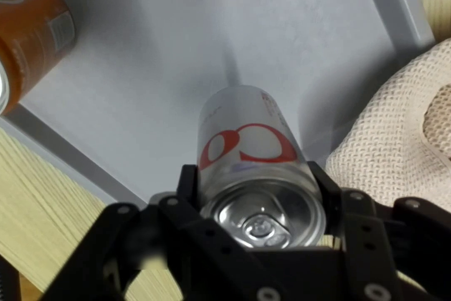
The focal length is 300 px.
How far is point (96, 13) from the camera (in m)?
0.220
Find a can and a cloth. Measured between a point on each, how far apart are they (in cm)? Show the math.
Can: at (261, 195), depth ≈ 12.9 cm
Cloth: at (394, 155), depth ≈ 22.6 cm
Difference across the image ≈ 12.2 cm
Depth difference = 22.6 − 12.9 = 9.7 cm
Total distance = √(difference across the image² + depth difference²) = √(12.2² + 9.7²) = 15.6 cm
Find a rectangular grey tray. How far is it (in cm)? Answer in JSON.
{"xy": [105, 118], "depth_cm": 26.9}
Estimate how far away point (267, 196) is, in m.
0.129
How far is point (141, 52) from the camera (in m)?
0.237
